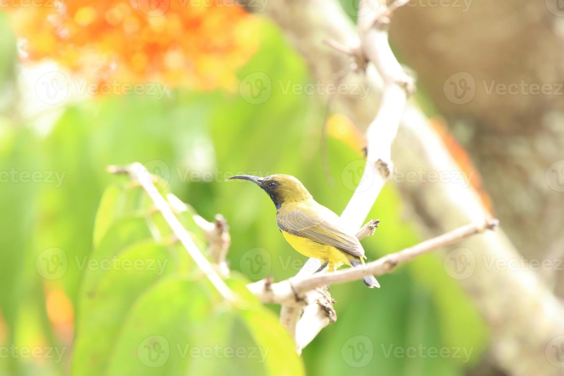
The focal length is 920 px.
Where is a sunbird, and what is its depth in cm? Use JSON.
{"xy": [310, 225], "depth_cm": 54.2}
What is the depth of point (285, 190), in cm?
58.0
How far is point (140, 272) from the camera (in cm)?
65.1
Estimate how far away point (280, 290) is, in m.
0.511
